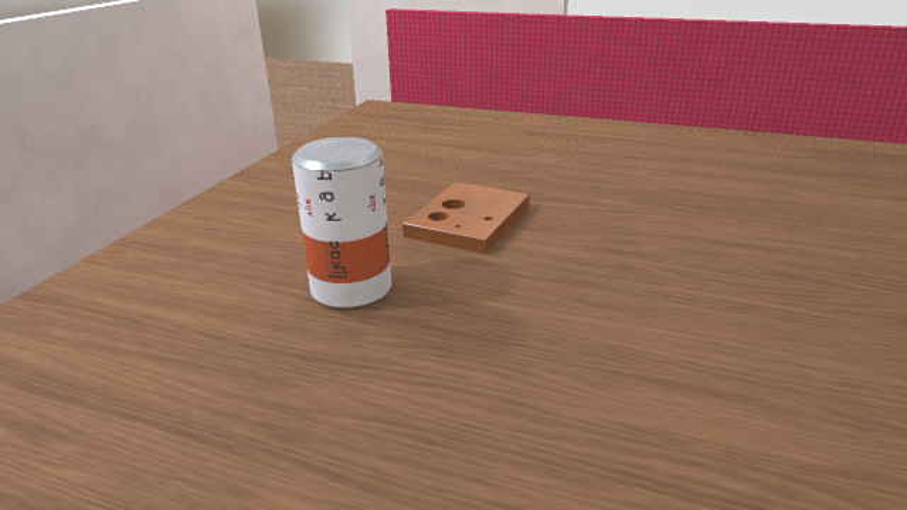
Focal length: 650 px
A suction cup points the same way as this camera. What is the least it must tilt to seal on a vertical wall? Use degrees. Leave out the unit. 28
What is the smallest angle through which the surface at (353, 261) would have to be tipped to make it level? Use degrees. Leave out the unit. 90
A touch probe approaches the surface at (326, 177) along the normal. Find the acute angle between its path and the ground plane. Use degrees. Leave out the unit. 1
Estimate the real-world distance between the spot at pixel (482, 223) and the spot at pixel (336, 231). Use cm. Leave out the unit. 17.9
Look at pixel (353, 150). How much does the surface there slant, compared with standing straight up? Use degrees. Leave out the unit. 90
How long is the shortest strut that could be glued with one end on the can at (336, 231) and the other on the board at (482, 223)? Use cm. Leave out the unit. 7.0
